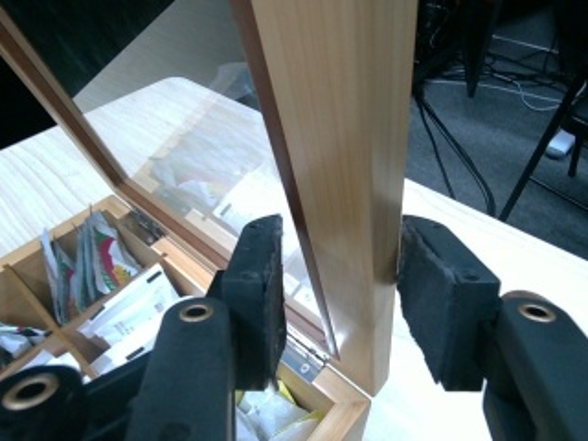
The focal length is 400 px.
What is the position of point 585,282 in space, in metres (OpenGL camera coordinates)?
(0.236, -0.050, -0.314)

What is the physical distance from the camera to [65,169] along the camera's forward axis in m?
0.442

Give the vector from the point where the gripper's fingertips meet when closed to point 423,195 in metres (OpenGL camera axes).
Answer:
(0.116, 0.031, -0.280)

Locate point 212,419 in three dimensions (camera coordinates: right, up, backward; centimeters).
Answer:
(-1.0, -2.4, -4.8)

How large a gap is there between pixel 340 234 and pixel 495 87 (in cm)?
200.9

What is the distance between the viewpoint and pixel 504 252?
1.109 ft

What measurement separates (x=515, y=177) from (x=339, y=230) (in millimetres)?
1472

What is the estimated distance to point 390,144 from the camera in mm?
68

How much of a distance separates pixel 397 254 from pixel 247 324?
4.1 cm

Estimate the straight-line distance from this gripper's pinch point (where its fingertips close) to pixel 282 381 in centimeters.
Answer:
14.0

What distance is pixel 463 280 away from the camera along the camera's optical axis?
0.226ft

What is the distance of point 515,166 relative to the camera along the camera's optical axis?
1.381m

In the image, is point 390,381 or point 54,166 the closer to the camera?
point 390,381

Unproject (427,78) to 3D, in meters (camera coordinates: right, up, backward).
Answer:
(0.603, 0.644, -1.779)

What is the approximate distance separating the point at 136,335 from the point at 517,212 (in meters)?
1.281

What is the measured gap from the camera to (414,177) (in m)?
1.368

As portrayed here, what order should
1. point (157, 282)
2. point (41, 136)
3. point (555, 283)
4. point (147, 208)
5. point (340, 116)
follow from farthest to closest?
point (41, 136) → point (555, 283) → point (147, 208) → point (157, 282) → point (340, 116)

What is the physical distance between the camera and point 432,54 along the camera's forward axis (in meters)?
1.743

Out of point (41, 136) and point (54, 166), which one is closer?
point (54, 166)

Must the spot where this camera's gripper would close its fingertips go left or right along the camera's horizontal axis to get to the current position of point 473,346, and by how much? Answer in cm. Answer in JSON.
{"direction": "right", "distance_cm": 2.1}

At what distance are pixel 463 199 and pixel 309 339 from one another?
1222 millimetres

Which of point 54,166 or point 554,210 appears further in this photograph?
point 554,210

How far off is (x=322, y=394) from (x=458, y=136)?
1.524m

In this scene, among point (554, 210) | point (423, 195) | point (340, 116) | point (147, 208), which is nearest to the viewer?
point (340, 116)

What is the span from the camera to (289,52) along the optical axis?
6.0cm

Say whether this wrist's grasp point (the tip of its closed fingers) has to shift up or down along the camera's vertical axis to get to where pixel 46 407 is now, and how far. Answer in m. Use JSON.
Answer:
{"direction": "down", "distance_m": 0.018}

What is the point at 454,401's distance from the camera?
0.833 feet
